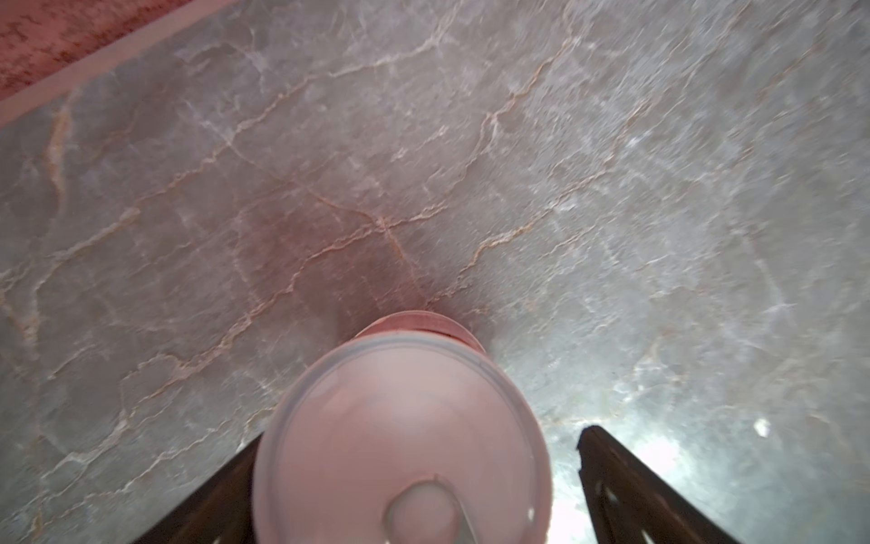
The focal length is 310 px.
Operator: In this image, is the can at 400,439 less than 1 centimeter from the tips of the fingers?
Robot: no
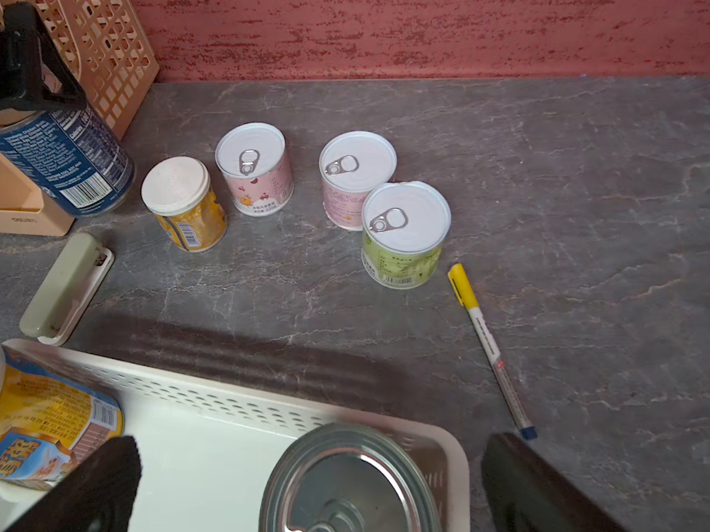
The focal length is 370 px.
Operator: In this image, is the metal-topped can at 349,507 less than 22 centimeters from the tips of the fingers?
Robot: yes
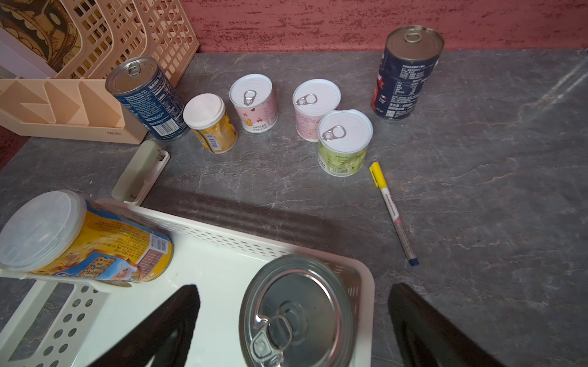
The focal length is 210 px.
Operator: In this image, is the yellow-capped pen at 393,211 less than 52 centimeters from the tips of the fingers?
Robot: yes
